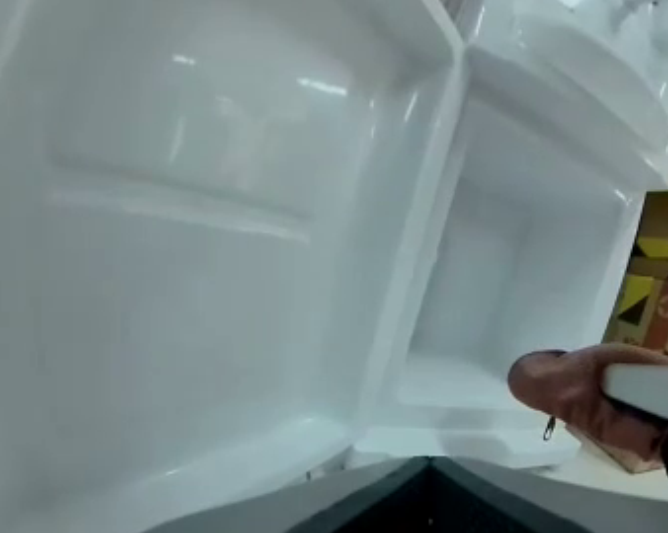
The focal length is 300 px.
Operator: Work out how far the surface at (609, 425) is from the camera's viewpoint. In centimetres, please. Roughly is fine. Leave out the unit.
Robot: 12
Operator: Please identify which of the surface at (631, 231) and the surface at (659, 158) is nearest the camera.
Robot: surface at (659, 158)
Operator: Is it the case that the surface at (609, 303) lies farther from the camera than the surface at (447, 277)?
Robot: no
